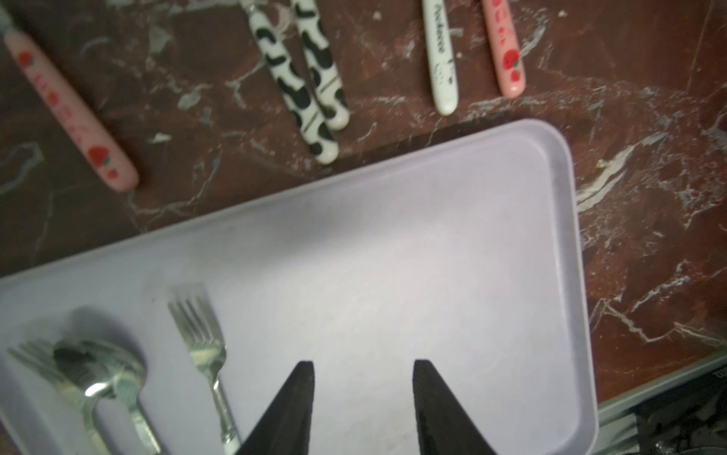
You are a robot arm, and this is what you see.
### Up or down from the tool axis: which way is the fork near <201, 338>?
down

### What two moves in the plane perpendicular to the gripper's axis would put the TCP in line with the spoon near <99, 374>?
15.3 cm left / 5.0 cm down

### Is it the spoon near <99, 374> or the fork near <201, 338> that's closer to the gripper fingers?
the fork

